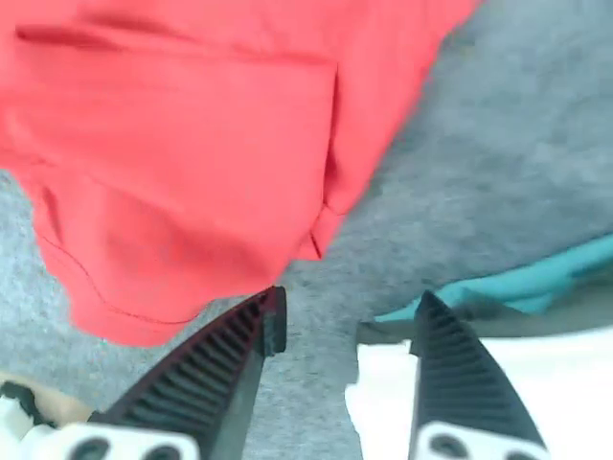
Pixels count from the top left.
- How far off is the spot at pixel x=131, y=66 from the spot at pixel x=361, y=406 (cm)?
- About 15.3 cm.
- What depth would a depth sensor at the camera report for the spot at pixel x=507, y=192 (cm)?
- About 17.5 cm.
- Compute the depth of the spot at pixel x=226, y=404 in camera coordinates. In cm, please.
- About 8.6 cm.
- Give me the depth of the spot at pixel x=533, y=439. In cm, please.
- About 7.6 cm.
- What's the depth of the spot at pixel x=326, y=349 in this frame (cm)?
- About 21.9 cm.
